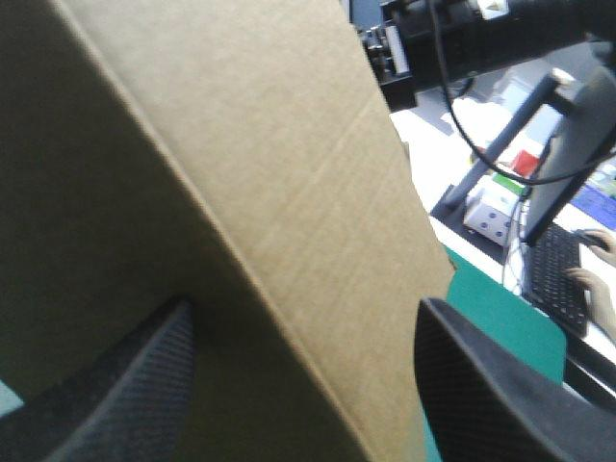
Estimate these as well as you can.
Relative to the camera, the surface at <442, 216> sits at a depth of 0.91m.
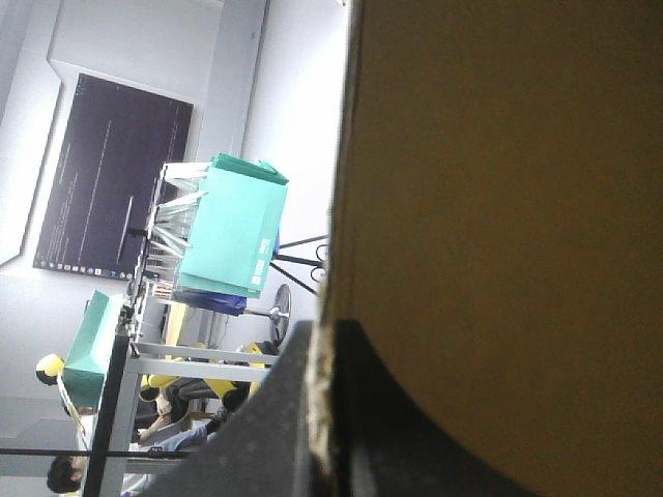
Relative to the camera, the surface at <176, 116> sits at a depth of 4.45m.
